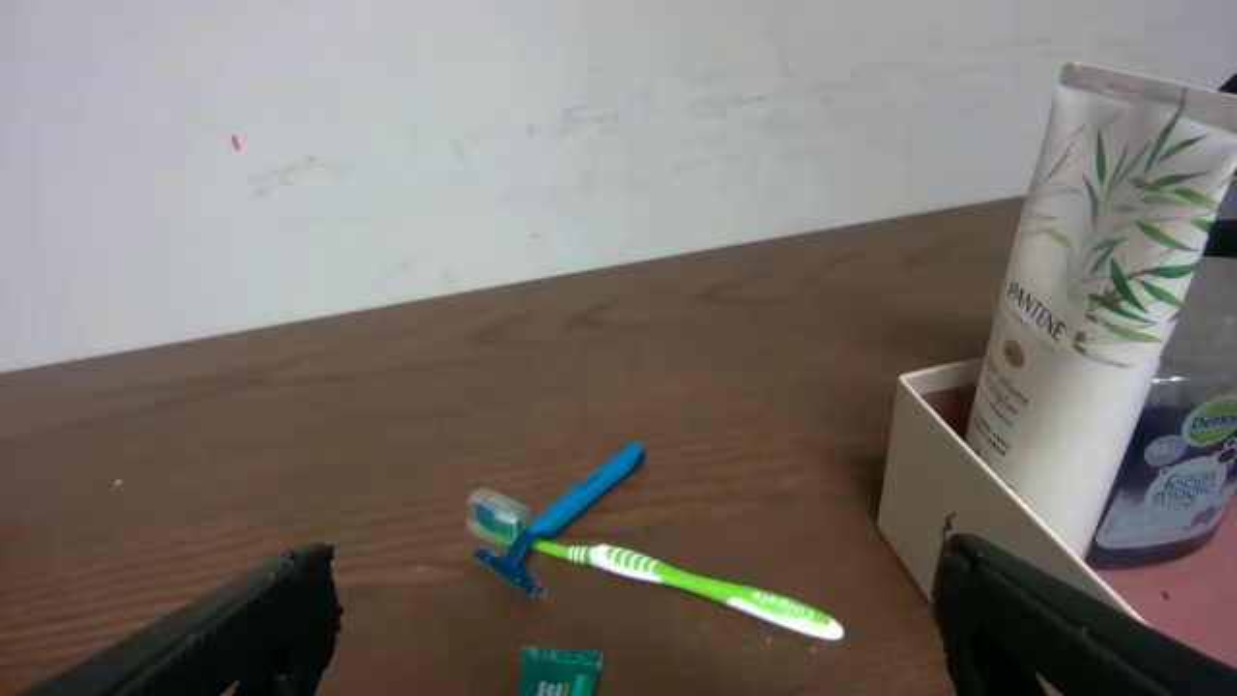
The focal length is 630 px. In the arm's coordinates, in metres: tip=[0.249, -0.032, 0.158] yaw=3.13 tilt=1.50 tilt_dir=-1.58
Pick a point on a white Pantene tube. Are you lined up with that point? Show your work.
White Pantene tube: pixel (1135, 165)
Where the gripper would land if it went straight down: below the picture
Offset right in the picture ≈ 0.145 m
Offset up in the picture ≈ 0.110 m
Picture right, in the arm's axes = (cos(yaw), sin(yaw)) = (cos(3.13), sin(3.13)) = (-1.000, 0.012)
Picture up, in the arm's axes = (-sin(yaw), cos(yaw)) = (-0.012, -1.000)
Move = offset right * picture right + offset up * picture up = 0.145 * (-1.000, 0.012) + 0.110 * (-0.012, -1.000) = (-0.146, -0.108) m
Goal = tip + move = (0.249, -0.032) + (-0.146, -0.108) = (0.103, -0.140) m
Distance to move = sqrt((-0.146)^2 + (-0.108)^2) = 0.182 m
Lined up (within 0.02 m)? 0.182 >= 0.02, so no
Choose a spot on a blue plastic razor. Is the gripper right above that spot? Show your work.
Blue plastic razor: pixel (625, 463)
Where the gripper would land if it went straight down: below the picture
Offset right in the picture ≈ -0.012 m
Offset up in the picture ≈ 0.215 m
Picture right, in the arm's axes = (cos(yaw), sin(yaw)) = (cos(3.13), sin(3.13)) = (-1.000, 0.012)
Picture up, in the arm's axes = (-sin(yaw), cos(yaw)) = (-0.012, -1.000)
Move = offset right * picture right + offset up * picture up = -0.012 * (-1.000, 0.012) + 0.215 * (-0.012, -1.000) = (0.009, -0.215) m
Goal = tip + move = (0.249, -0.032) + (0.009, -0.215) = (0.258, -0.247) m
Distance to move = sqrt(0.009^2 + (-0.215)^2) = 0.215 m
Lined up (within 0.02 m)? 0.215 >= 0.02, so no
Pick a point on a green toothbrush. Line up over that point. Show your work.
Green toothbrush: pixel (495, 513)
Where the gripper would land if it went straight down: below the picture
Offset right in the picture ≈ -0.078 m
Offset up in the picture ≈ 0.169 m
Picture right, in the arm's axes = (cos(yaw), sin(yaw)) = (cos(3.13), sin(3.13)) = (-1.000, 0.012)
Picture up, in the arm's axes = (-sin(yaw), cos(yaw)) = (-0.012, -1.000)
Move = offset right * picture right + offset up * picture up = -0.078 * (-1.000, 0.012) + 0.169 * (-0.012, -1.000) = (0.076, -0.170) m
Goal = tip + move = (0.249, -0.032) + (0.076, -0.170) = (0.325, -0.202) m
Distance to move = sqrt(0.076^2 + (-0.170)^2) = 0.186 m
Lined up already (within 0.02 m)? 0.186 >= 0.02, so no
